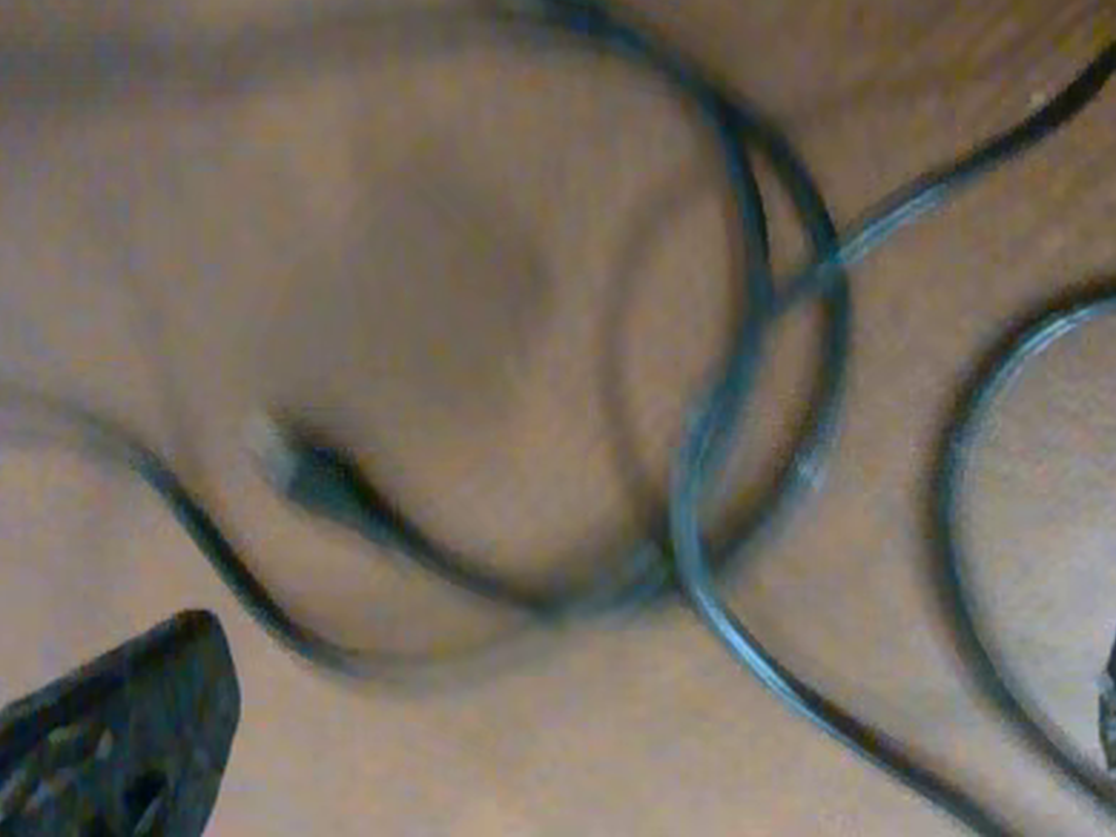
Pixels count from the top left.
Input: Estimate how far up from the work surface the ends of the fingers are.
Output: About 12.3 cm
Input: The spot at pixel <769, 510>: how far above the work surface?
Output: About 0.0 cm
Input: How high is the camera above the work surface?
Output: About 21.9 cm
